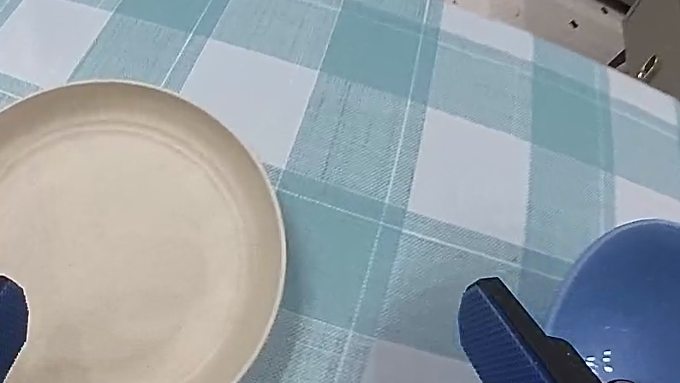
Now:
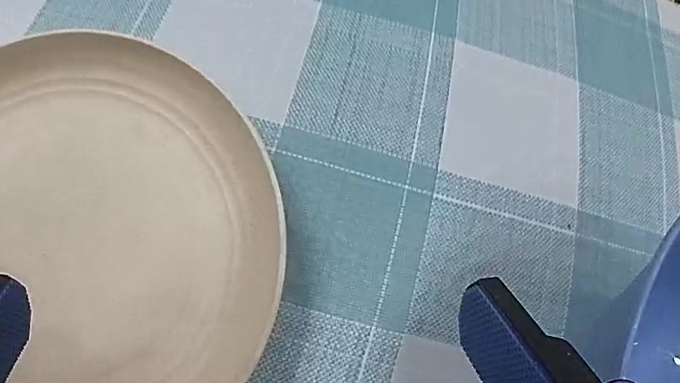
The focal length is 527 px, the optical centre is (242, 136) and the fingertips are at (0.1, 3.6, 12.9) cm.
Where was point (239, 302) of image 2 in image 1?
[244, 306]
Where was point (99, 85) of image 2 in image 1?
[134, 127]
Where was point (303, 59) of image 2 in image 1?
[302, 116]
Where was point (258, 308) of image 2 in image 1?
[260, 312]
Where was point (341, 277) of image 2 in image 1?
[325, 290]
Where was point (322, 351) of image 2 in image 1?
[309, 348]
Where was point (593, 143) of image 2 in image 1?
[540, 193]
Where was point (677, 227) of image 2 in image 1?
[585, 255]
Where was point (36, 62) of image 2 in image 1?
[82, 104]
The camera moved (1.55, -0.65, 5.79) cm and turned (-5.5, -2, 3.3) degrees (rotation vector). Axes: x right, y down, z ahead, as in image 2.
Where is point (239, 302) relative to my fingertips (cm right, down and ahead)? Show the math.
In image 1: (244, 306)
Lens distortion: small
Corrected for the turn = (244, 306) rotated by (5.5, 2, -3.3) degrees = (270, 251)
Disparity in y = 251 - 302 = -51 px
Pixels from centre = 251 - 136 = 115 px
Depth = (focal length · move down - pixels from centre · move ahead) / disparity = (527 · (-0.65) - 115 · 5.79) / (-51) = (-342.55 - 665.85) / (-51) = -1008.4 / (-51) = 19.8 cm
Right of the camera ≈ -0.1 cm
Down from the camera ≈ 6.4 cm
From the fingertips = (right, down, depth) - fingertips = (-0.1, 6.4, 19.8) - (0.1, 3.6, 12.9) = (-0.2, 2.8, 6.9) cm
Would closing now pinch that exact spot? no
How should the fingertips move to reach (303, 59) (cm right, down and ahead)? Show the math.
In image 1: (302, 116)
Lens distortion: too large to triangulate
Depth ≈ 25.6 cm
Right of the camera = (x - centre x) · depth / focal length = (303 - 242) · 25.6 / 527 = 3.0 cm
Down from the camera = (y - centre y) · depth / focal length = (59 - 136) · 25.6 / 527 = -3.7 cm
From the fingertips = (right, down, depth) - fingertips = (3.0, -3.7, 25.6) - (0.1, 3.6, 12.9) = (2.9, -7.3, 12.7) cm
Would closing now pinch that exact spot? no
